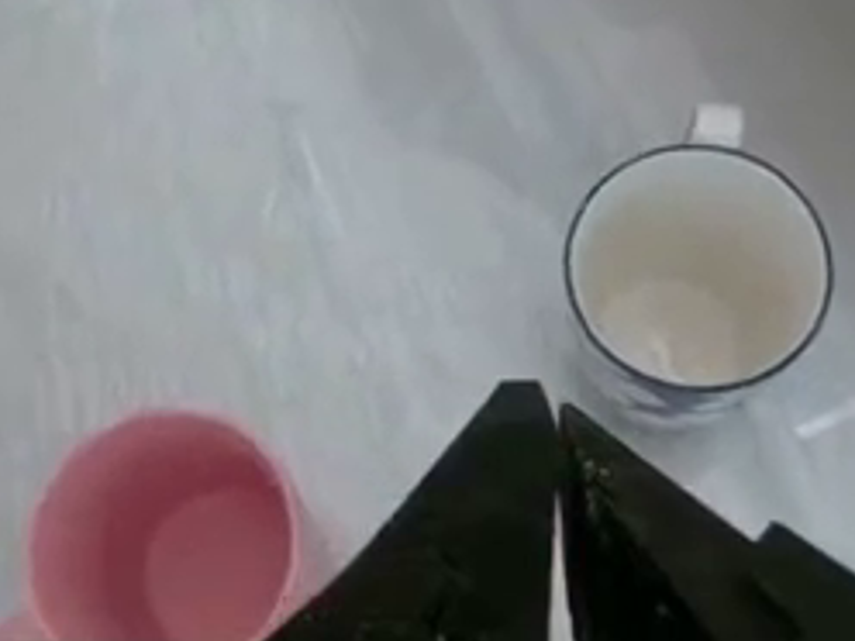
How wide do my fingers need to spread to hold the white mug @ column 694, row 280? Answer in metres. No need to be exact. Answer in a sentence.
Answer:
For the white mug @ column 694, row 280, the width is 0.09 m.
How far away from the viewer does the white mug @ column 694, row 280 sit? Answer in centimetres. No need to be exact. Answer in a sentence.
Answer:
The estimated depth of the white mug @ column 694, row 280 from the camera is 36 cm.
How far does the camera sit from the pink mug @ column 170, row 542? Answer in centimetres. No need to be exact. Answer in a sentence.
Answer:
Looking through the camera, the pink mug @ column 170, row 542 is about 43 cm away.
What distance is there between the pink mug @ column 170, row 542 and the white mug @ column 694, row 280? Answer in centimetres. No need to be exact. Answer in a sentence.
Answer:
The real-world distance between the pink mug @ column 170, row 542 and the white mug @ column 694, row 280 is approximately 22 cm.
